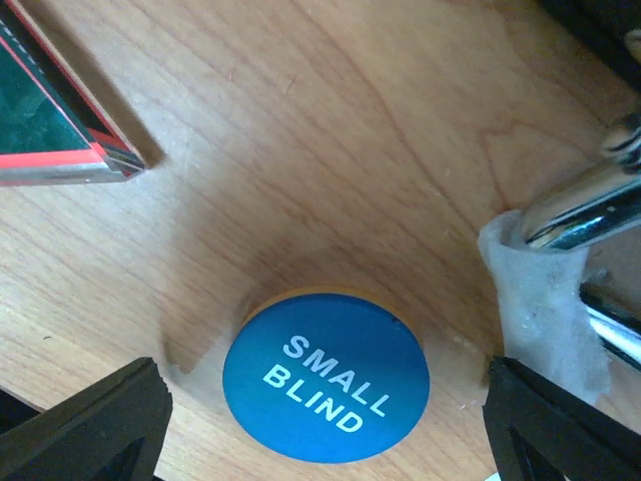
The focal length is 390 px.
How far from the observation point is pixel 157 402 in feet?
0.284

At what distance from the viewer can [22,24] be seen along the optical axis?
0.229 feet

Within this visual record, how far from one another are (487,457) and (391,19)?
11.2cm

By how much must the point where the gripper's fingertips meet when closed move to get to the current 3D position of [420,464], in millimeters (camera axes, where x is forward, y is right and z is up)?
(14, 27, -29)

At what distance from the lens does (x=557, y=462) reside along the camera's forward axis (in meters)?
0.066

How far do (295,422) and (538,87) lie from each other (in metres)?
0.089

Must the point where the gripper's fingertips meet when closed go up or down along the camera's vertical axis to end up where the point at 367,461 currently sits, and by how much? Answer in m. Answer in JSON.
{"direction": "down", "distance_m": 0.029}

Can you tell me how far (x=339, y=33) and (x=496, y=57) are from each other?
0.095 ft

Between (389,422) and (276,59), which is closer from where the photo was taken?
(276,59)

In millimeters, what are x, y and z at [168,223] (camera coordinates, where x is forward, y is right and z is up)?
(86, -33, 3)

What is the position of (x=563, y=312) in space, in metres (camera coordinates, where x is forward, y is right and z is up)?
(0.078, 0.049, -0.014)

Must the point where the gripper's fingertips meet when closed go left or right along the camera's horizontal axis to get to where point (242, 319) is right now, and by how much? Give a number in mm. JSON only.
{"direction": "left", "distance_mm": 20}

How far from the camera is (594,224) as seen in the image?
62 millimetres

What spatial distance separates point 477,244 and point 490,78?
1.31 inches

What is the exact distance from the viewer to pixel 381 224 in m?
0.084

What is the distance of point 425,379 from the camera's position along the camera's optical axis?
0.089m

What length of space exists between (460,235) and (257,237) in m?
0.044

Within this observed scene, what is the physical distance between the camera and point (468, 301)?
3.52 inches

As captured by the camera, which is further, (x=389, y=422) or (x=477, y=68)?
(x=389, y=422)

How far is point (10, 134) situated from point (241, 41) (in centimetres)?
4.7

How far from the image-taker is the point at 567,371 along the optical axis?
86 millimetres

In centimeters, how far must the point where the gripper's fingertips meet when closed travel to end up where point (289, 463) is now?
3.6

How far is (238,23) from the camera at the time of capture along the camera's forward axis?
2.79 inches

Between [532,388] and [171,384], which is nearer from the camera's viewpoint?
[532,388]

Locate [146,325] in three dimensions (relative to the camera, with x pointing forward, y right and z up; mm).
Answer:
(96, -43, -21)
